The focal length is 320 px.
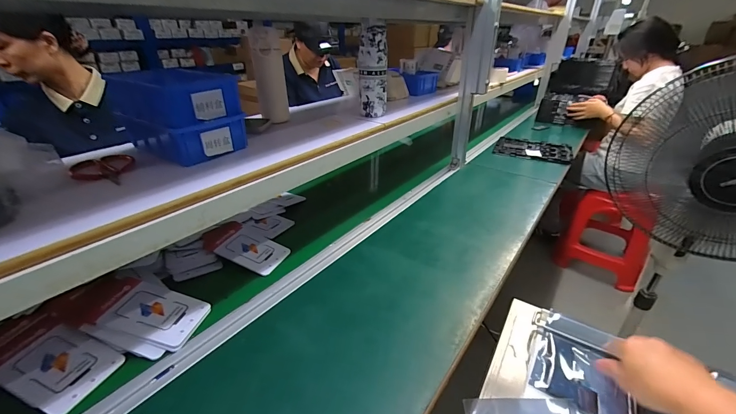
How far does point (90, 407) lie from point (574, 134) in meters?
1.755

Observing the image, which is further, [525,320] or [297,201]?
[297,201]

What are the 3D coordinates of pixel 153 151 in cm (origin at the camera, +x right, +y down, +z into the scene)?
(-35.4, -9.2, 52.6)

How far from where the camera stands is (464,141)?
1.056 metres

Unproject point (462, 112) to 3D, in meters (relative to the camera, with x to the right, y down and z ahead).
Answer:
(0.294, -0.294, 0.997)

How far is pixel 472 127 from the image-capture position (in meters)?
2.096

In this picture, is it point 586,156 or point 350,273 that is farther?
point 586,156

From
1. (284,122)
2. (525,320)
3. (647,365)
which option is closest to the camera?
(647,365)

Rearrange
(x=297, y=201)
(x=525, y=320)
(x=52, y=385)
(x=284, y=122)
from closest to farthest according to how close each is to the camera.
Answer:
(x=52, y=385) → (x=525, y=320) → (x=284, y=122) → (x=297, y=201)

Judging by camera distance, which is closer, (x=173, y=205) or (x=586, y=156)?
(x=173, y=205)

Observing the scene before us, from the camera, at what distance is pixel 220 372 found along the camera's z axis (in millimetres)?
435

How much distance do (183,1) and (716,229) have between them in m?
1.127

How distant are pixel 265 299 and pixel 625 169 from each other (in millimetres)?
1530

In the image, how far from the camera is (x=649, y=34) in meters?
1.292

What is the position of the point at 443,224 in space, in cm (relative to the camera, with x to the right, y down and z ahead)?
(18.5, 4.3, 78.4)

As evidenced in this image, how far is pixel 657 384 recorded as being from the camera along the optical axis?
0.336 m

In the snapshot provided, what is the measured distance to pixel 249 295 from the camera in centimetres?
56.3

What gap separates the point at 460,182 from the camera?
1.022 meters

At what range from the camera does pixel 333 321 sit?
504 mm

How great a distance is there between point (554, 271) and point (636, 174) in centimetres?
52.0

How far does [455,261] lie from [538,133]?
45.43 inches

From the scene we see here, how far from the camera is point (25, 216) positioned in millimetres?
357

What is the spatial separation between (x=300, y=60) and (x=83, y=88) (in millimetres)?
830
